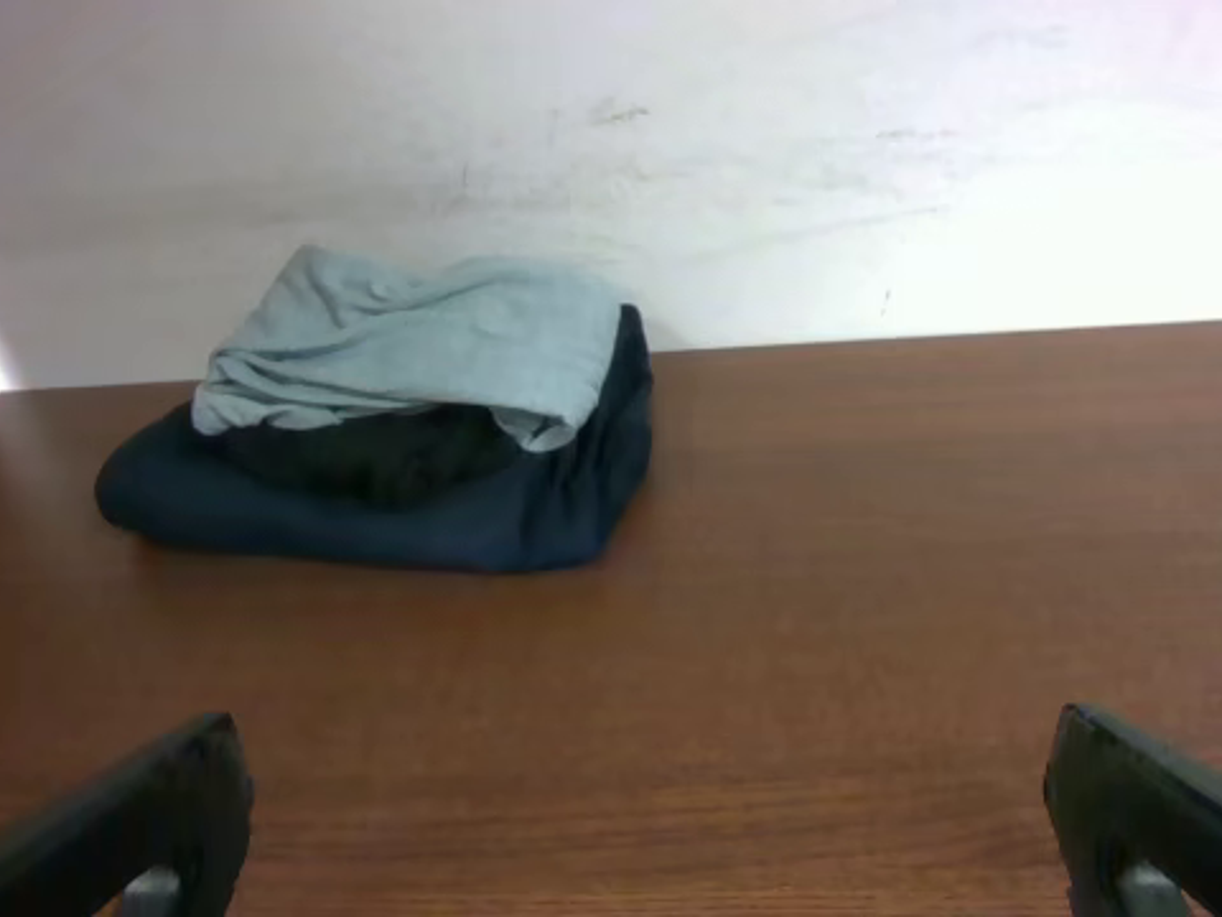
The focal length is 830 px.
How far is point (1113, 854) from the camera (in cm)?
8.3
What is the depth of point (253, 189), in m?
0.578
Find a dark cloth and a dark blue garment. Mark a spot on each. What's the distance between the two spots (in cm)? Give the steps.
Dark cloth: pixel (388, 459), depth: about 40.7 cm
Dark blue garment: pixel (525, 520), depth: about 39.6 cm
Offset in the image plane: about 7.5 cm
Depth offset = 40.7 - 39.6 = 1.1 cm
Straight-line distance = sqrt(offset in the image plane^2 + depth offset^2) = sqrt(7.5^2 + 1.1^2) = 7.6 cm
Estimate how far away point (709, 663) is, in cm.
34.1
